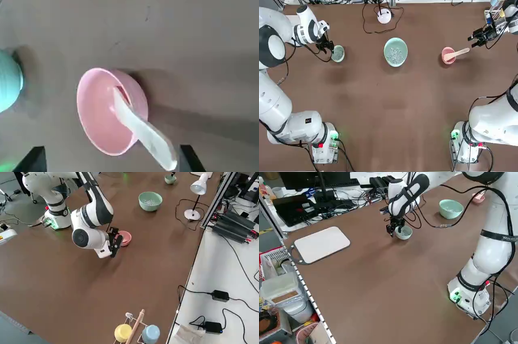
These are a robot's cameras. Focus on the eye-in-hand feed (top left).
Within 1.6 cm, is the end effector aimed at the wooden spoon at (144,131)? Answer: nope
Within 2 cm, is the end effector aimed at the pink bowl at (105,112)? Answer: nope
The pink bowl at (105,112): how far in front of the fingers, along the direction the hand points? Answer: 20.0 cm
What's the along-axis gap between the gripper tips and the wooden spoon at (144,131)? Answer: 6.2 cm
